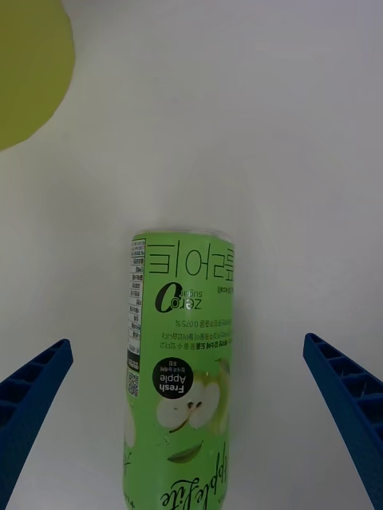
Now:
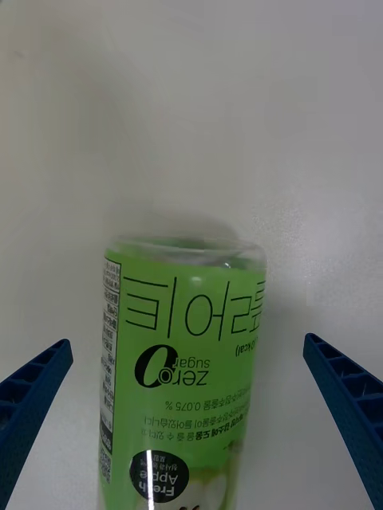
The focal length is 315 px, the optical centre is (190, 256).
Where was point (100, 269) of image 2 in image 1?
[121, 268]
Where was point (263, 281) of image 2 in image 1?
[232, 250]
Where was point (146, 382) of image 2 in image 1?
[162, 309]
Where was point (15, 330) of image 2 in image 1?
[55, 320]
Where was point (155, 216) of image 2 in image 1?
[160, 229]
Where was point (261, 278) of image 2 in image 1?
[230, 247]
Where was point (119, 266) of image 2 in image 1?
[144, 240]
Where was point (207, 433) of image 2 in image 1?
[203, 344]
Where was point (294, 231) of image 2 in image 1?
[252, 233]
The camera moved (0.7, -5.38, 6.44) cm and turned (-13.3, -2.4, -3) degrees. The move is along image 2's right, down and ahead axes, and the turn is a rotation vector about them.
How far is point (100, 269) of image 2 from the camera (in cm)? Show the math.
In image 1: (121, 268)
Lens distortion: small
With the camera's turn undone = (121, 268) rotated by (13.3, 2.4, 3) degrees = (135, 191)
Shift in y = 191 - 269 = -78 px
Pixels from centre = 191 - 256 = -65 px
Depth = (focal length * move down - pixels from centre * move ahead) / shift = (315 * (-5.38) - (-65) * 6.44) / (-78) = (-1694.7 - (-418.6)) / (-78) = -1276.1 / (-78) = 16.4 cm
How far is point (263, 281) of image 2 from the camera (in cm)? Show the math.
In image 1: (232, 250)
Lens distortion: small
With the camera's turn undone = (232, 250) rotated by (13.3, 2.4, 3) degrees = (249, 178)
Shift in y = 178 - 281 = -103 px
Pixels from centre = 178 - 256 = -78 px
Depth = (focal length * move down - pixels from centre * move ahead) / shift = (315 * (-5.38) - (-78) * 6.44) / (-103) = (-1694.7 - (-502.32)) / (-103) = -1192.38 / (-103) = 11.6 cm
